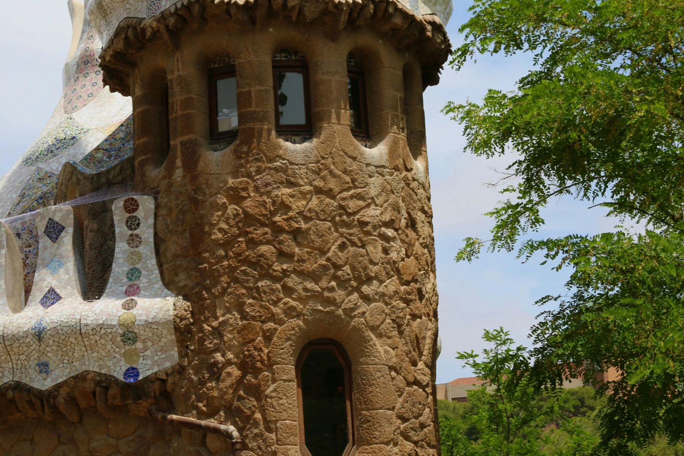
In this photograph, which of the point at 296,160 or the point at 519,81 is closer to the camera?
the point at 296,160

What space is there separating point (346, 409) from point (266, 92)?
8.37ft

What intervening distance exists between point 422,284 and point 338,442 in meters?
1.56

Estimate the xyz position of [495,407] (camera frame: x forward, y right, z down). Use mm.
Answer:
(14718, 1897, 2225)

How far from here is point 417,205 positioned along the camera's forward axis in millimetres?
9881

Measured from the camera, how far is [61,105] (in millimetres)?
13589

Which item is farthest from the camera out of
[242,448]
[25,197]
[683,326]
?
[25,197]

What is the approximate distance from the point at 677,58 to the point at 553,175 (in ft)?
6.40

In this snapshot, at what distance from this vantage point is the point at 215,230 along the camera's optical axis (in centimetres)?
906

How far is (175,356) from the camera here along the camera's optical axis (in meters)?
8.99

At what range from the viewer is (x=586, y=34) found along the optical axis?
12377 mm

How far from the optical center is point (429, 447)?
30.8 feet

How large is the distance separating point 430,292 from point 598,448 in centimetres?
402

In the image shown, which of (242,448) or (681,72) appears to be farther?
(681,72)

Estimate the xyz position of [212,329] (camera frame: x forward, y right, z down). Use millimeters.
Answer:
(8912, -976, 770)

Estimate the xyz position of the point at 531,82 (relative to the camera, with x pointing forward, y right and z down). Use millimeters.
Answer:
(13289, 2124, -1639)

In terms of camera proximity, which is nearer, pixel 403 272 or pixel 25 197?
pixel 403 272

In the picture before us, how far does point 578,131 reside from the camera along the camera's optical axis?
39.3 feet

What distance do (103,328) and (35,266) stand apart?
4.14 ft

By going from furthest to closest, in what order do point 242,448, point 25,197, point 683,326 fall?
point 25,197
point 683,326
point 242,448

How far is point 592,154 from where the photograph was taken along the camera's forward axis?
12474mm

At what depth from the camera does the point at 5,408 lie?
943cm

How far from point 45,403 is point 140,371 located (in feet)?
2.81
